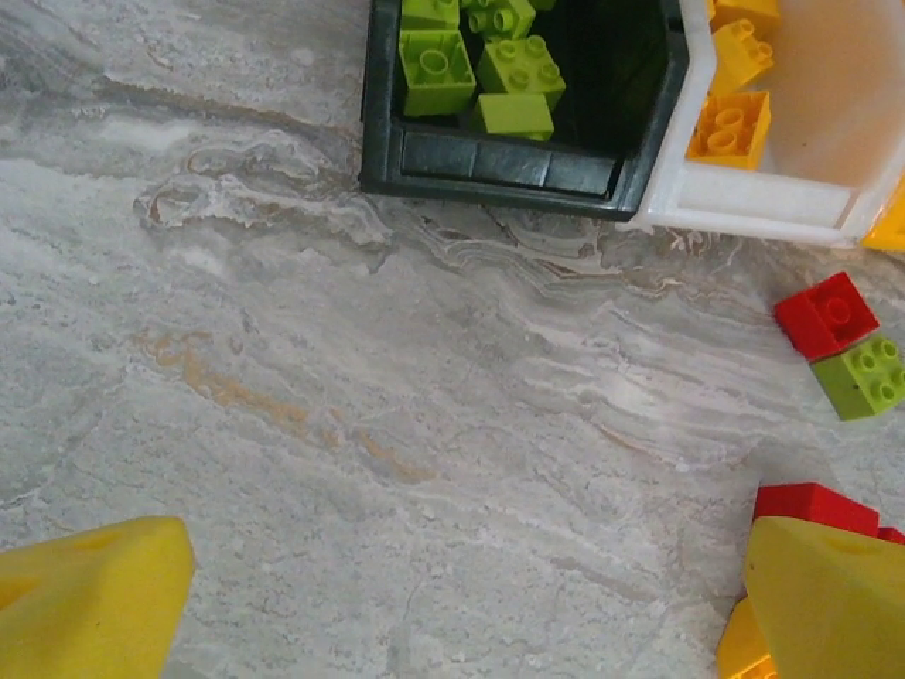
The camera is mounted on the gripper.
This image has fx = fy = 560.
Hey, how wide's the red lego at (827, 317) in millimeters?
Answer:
About 38 mm
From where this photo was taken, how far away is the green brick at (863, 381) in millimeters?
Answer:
About 259 mm
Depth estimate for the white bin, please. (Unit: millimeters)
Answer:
About 276 mm
